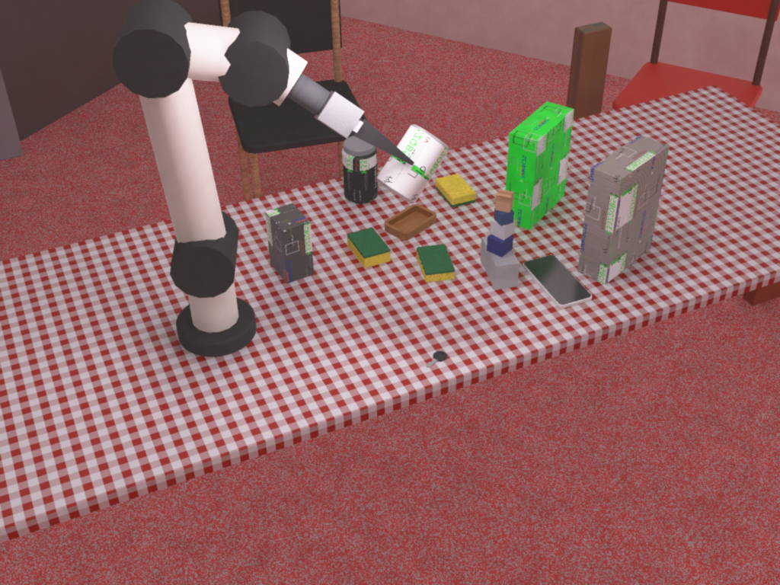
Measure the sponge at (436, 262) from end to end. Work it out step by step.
Actual size: about 6.1 cm
Edge pixels: (420, 265), (451, 261)
Apparent size = sqrt((451 - 420)^2 + (265 - 261)^2) = 31 px
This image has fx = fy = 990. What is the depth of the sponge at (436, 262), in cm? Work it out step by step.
Distance from the camera = focal length * actual size / apparent size = 990 * 6.1 / 31 = 194.8 cm
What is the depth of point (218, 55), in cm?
147.0
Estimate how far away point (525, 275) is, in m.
1.93
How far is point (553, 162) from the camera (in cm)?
202.9
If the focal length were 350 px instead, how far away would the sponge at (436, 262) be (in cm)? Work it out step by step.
Distance from the camera = focal length * actual size / apparent size = 350 * 6.1 / 31 = 68.9 cm
